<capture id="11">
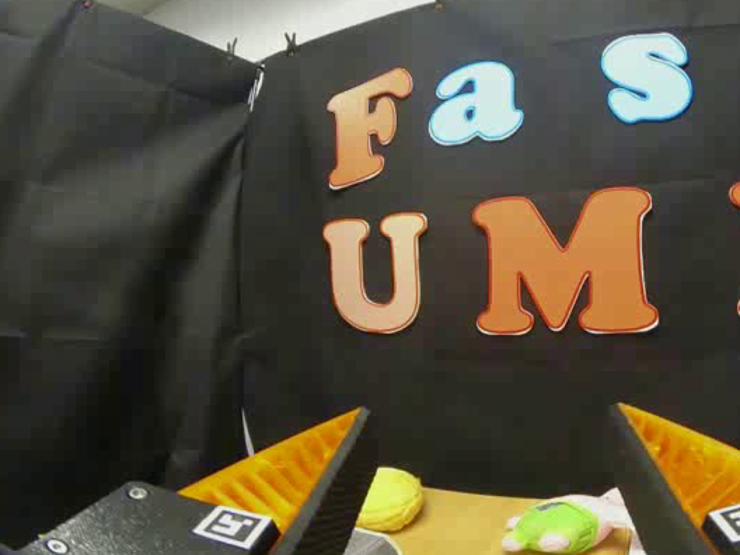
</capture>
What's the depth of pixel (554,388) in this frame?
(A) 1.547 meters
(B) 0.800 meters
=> B
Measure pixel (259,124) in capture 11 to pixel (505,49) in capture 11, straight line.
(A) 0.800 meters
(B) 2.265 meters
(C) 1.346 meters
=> A
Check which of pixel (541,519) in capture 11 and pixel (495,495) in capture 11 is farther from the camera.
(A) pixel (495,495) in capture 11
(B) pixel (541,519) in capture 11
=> A
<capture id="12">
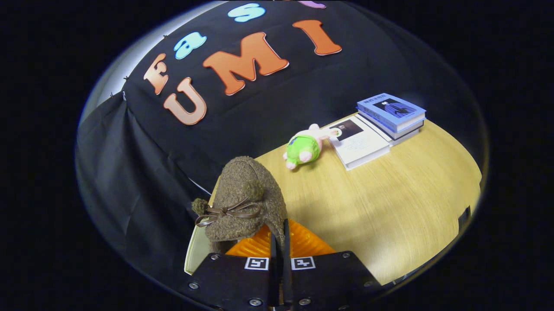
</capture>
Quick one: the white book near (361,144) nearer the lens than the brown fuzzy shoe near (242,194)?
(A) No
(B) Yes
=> A
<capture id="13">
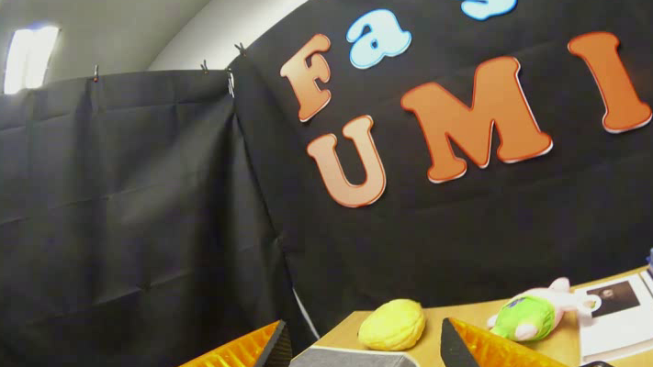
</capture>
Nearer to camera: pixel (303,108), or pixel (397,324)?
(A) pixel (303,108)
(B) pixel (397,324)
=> B
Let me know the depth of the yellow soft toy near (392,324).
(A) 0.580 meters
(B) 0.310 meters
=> A
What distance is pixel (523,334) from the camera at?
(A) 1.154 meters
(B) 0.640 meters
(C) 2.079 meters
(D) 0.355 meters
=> D
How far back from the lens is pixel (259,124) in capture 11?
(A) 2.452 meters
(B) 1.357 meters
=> B
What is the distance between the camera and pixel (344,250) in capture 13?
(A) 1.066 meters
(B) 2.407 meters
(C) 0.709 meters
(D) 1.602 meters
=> A
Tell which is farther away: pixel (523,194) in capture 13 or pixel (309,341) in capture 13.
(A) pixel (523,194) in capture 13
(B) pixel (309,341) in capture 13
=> B
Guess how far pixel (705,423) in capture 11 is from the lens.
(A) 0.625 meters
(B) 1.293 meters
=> A
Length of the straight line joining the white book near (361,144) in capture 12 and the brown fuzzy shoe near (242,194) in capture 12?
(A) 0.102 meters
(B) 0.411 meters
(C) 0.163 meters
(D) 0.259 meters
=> B
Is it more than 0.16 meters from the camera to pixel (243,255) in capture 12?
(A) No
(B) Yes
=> A
